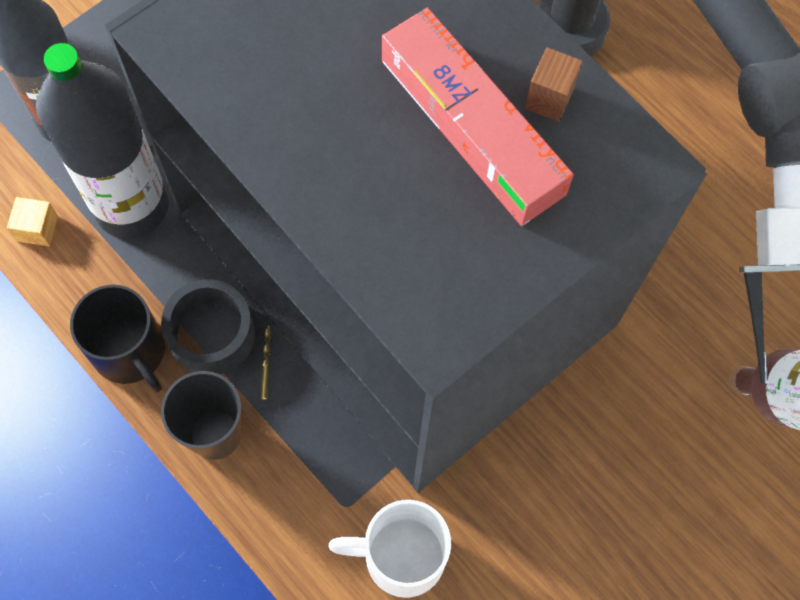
Along the viewing direction, how far away is the cube @ 32,221?
1.28m
Tell me how far it is between the surface at 96,19 and the box @ 475,116.
0.70m
Estimate the camera's range to the box @ 475,116.
0.90m
i need the depth for the bottle @ 101,143
1.11m
Is distance camera to the surface at 29,388 smaller than 0.9m?
No
farther from camera: the surface at 96,19 than the surface at 790,498?
Yes
